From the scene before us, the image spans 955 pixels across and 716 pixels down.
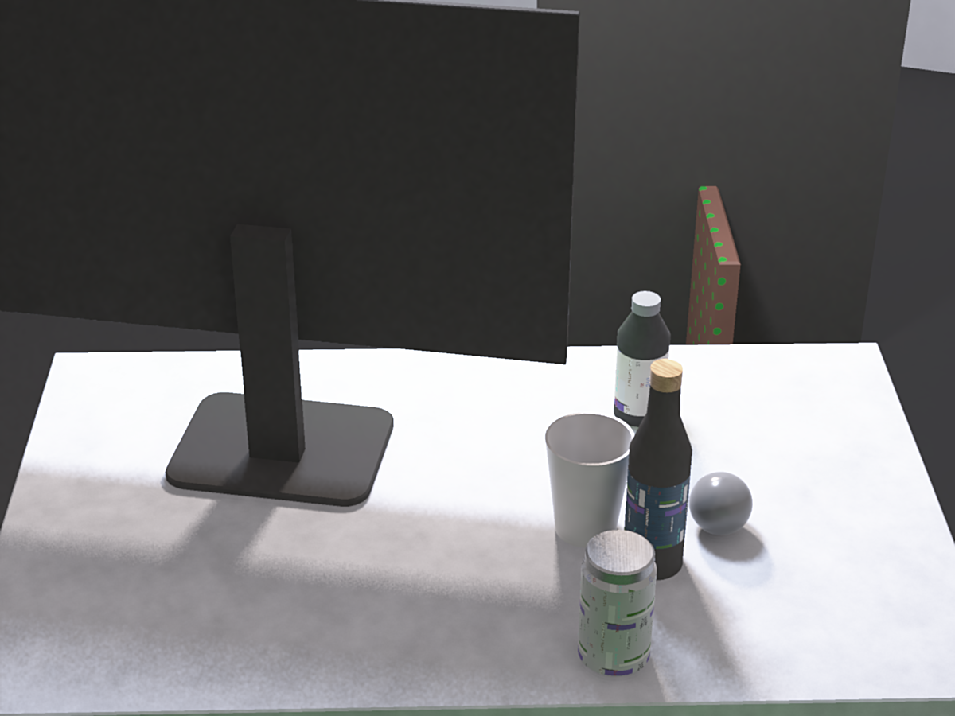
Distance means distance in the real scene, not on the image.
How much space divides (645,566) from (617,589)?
0.032 metres

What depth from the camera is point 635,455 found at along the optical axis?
5.474 feet

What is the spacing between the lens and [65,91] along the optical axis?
1702mm

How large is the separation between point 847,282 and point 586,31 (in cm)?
73.3

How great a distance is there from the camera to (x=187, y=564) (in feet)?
5.748

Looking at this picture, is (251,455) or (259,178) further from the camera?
(251,455)

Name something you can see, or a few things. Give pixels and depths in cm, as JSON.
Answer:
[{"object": "bottle", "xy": [660, 471], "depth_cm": 165.9}, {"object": "cup", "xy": [584, 484], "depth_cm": 171.8}]

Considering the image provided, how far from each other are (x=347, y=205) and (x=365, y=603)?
15.14 inches

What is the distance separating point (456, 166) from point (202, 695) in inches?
21.34

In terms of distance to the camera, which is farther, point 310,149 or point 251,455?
point 251,455

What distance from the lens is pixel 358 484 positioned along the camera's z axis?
184.2 centimetres

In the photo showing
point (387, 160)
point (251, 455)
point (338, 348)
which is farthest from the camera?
point (338, 348)

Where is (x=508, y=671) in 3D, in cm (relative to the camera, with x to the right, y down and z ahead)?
(2.8, 28.8, 162.9)

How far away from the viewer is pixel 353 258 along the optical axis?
1.753 metres

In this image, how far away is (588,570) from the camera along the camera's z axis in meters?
1.573

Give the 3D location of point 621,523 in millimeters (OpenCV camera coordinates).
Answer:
(146, 169, 1806)

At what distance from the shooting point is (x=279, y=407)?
1.837 meters

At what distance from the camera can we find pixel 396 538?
1.785 m
